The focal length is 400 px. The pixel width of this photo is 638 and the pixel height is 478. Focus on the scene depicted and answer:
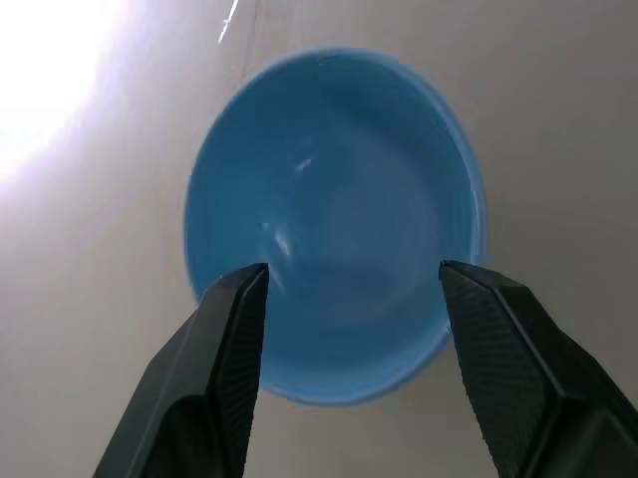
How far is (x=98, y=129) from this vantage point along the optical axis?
1.125ft

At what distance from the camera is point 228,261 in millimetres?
184

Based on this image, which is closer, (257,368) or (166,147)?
(257,368)

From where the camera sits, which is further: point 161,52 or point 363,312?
point 161,52

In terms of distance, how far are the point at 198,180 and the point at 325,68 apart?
0.075m

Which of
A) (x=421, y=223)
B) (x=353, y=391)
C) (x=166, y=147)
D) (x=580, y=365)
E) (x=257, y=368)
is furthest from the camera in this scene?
(x=166, y=147)

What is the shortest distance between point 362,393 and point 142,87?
0.292 meters

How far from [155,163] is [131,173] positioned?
32mm

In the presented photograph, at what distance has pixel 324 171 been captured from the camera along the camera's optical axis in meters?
0.189

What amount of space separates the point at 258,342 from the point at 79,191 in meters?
0.347

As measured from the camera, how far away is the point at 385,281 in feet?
0.558

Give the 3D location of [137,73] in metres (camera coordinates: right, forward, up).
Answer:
(-0.145, 0.310, 0.134)

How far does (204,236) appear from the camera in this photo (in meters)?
0.181

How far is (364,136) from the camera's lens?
0.561 ft

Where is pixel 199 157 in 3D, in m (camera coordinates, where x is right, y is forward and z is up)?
(-0.053, 0.174, 0.037)

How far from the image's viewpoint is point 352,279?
18.0 centimetres

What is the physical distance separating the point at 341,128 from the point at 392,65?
50 millimetres

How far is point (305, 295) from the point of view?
0.614 ft

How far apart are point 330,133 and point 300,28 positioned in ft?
0.277

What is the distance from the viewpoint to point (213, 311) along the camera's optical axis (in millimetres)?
73

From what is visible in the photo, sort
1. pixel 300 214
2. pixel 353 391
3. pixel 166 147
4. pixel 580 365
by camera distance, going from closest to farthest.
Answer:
pixel 580 365 < pixel 353 391 < pixel 300 214 < pixel 166 147

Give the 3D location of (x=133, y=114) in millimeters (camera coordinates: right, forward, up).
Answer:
(-149, 313, 102)

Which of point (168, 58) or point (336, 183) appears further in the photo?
point (168, 58)
